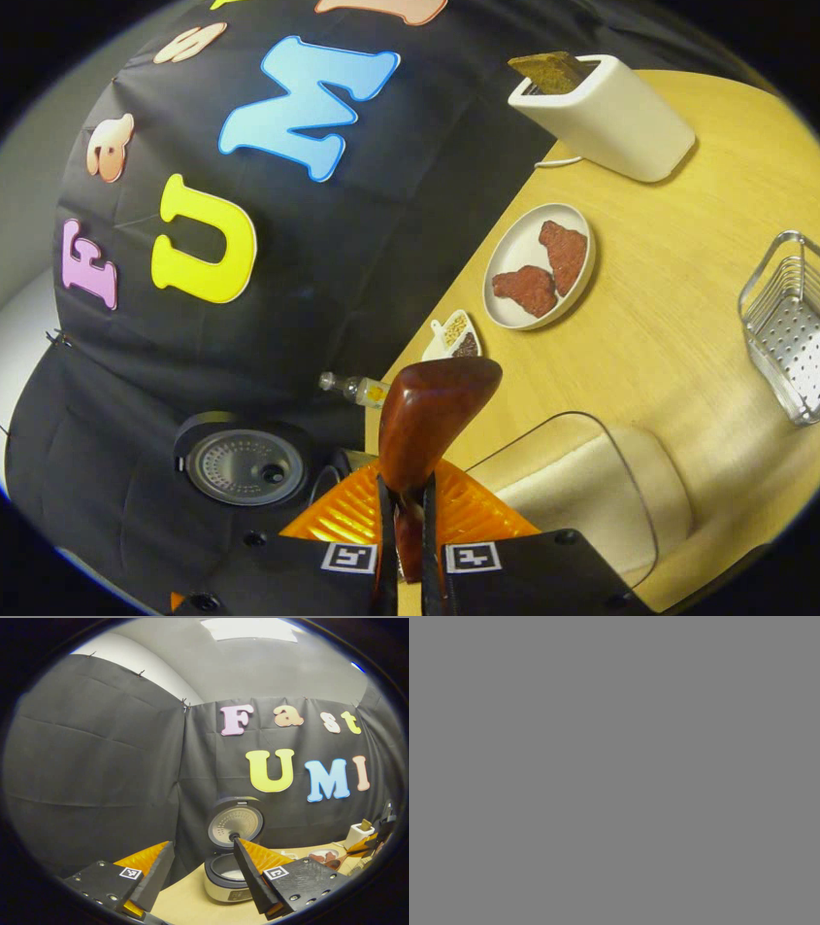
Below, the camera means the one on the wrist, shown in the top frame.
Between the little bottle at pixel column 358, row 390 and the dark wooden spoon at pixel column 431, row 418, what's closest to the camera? The dark wooden spoon
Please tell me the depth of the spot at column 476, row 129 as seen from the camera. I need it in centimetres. 53.7 cm
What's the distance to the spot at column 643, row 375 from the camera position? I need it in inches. 8.7 in
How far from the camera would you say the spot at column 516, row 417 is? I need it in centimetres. 36.0 cm
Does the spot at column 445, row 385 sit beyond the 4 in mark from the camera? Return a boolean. False
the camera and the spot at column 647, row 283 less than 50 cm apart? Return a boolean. True
